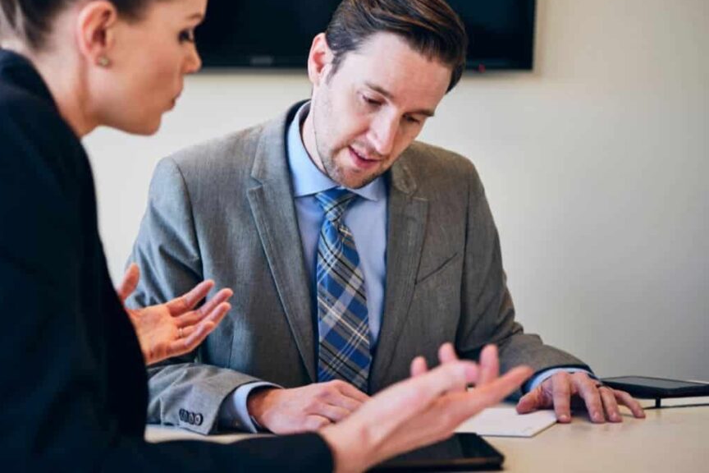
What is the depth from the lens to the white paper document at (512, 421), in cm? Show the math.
Edges: (466, 421), (555, 423)
Actual size across the view ≈ 11.0 cm
Size in the image = √((555 - 466)² + (423 - 421)²) = 89 px
Focal length ≈ 1740 px
Depth = focal length × actual size / size in the image = 1740 × 11.0 / 89 = 215.1 cm
